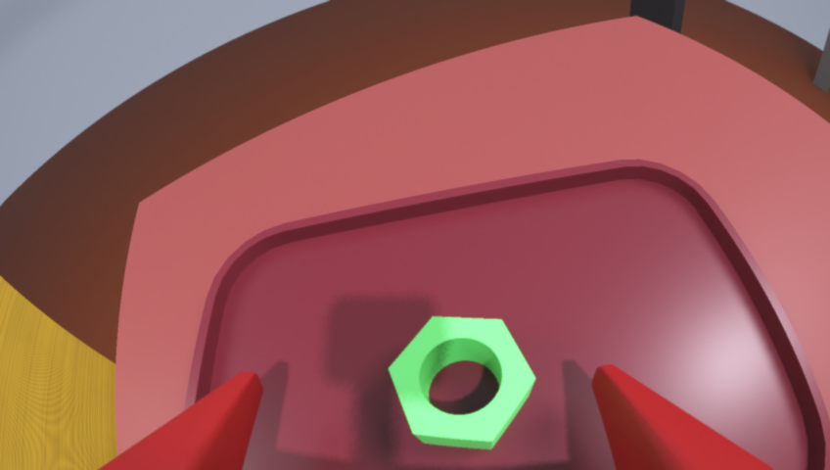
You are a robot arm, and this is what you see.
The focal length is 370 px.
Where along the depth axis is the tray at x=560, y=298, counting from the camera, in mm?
134

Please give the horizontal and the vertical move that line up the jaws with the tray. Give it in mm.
right by 53 / up by 0

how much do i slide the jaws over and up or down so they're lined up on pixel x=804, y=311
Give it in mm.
right by 179 / up by 5

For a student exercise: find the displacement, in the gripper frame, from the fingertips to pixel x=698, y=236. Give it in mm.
right by 129 / up by 21 / forward by 57

